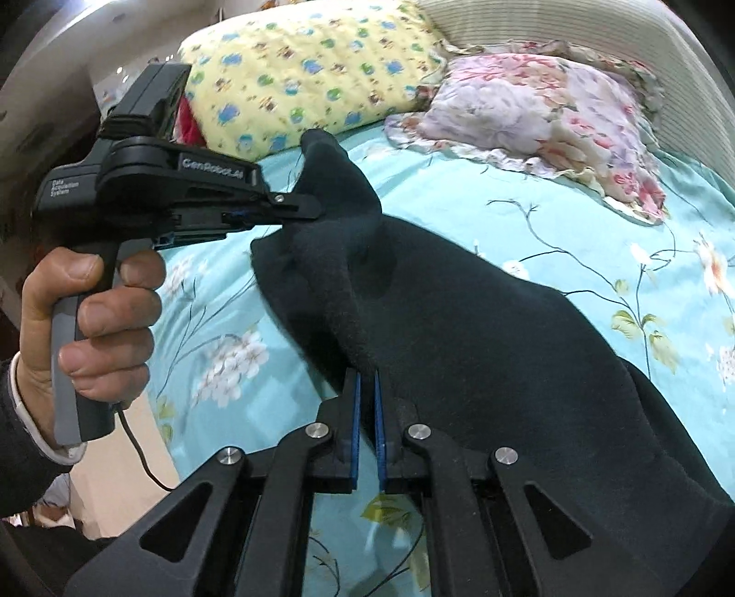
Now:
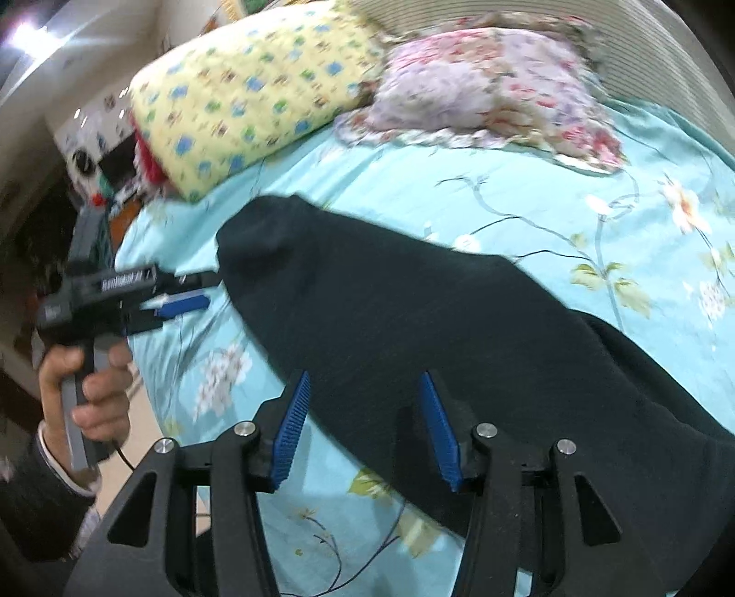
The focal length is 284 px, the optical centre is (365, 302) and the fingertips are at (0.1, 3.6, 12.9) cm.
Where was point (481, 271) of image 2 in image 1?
[533, 300]
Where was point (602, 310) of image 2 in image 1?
[638, 359]
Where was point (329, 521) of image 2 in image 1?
[333, 544]
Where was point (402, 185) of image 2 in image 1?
[453, 197]
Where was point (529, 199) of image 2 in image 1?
[577, 236]
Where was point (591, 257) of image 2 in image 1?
[631, 305]
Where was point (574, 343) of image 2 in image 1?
[611, 388]
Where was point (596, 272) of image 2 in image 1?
[634, 321]
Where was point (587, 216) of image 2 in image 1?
[630, 264]
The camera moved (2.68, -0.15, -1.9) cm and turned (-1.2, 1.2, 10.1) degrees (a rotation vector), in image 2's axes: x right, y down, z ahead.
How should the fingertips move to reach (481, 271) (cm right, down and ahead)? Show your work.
Match in image 1: (533, 300)
Lens distortion: too large to triangulate
Depth by eye ~ 18.8 cm
Right of the camera ~ 8.2 cm
Down from the camera ~ -2.2 cm
Offset = (right, down, depth) - fingertips = (8.2, -2.2, 18.8) - (0.1, 3.6, 12.9) = (8.1, -5.8, 5.9) cm
Would closing now pinch that exact spot? no
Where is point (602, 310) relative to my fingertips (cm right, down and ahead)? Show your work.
Match in image 1: (638, 359)
Lens distortion: too large to triangulate
Depth by eye ~ 16.1 cm
Right of the camera ~ 18.3 cm
Down from the camera ~ 0.6 cm
Offset = (right, down, depth) - fingertips = (18.3, 0.6, 16.1) - (0.1, 3.6, 12.9) = (18.2, -3.0, 3.2) cm
Would closing now pinch that exact spot? no
